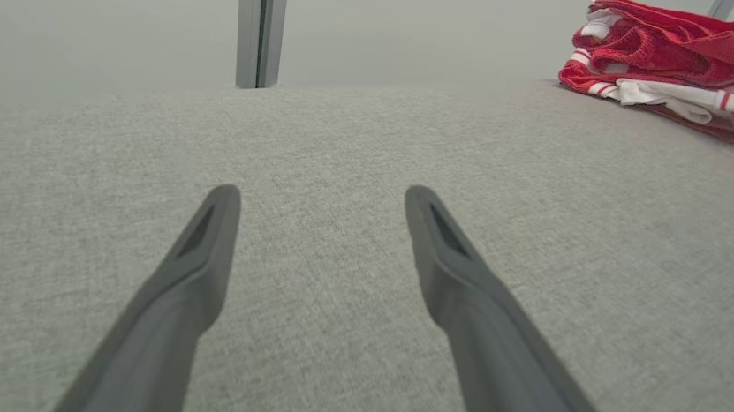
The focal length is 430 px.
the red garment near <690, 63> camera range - 375 millimetres.
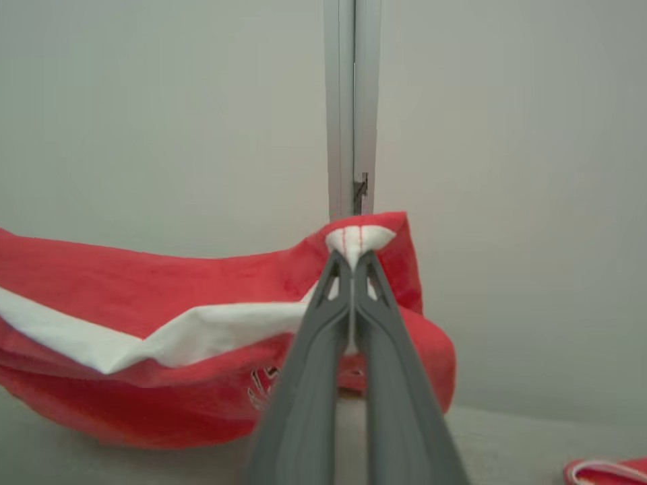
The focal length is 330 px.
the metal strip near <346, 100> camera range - 448 millimetres.
